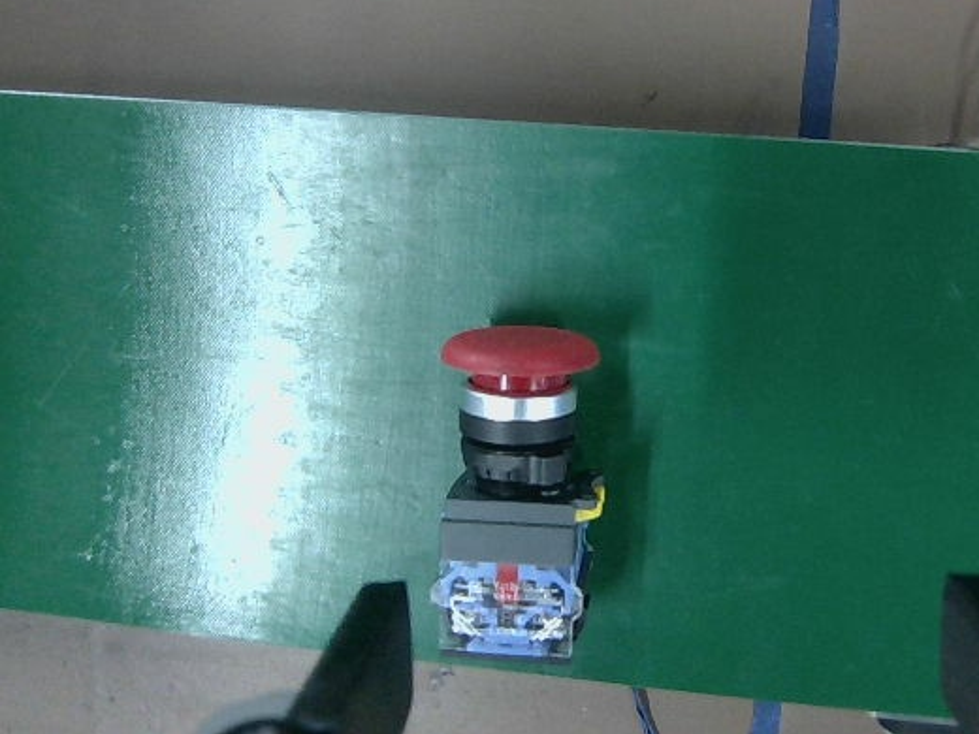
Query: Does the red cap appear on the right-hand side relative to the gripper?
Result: No.
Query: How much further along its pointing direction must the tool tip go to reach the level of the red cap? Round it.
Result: Roughly 2 inches.
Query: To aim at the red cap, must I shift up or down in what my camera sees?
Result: Up.
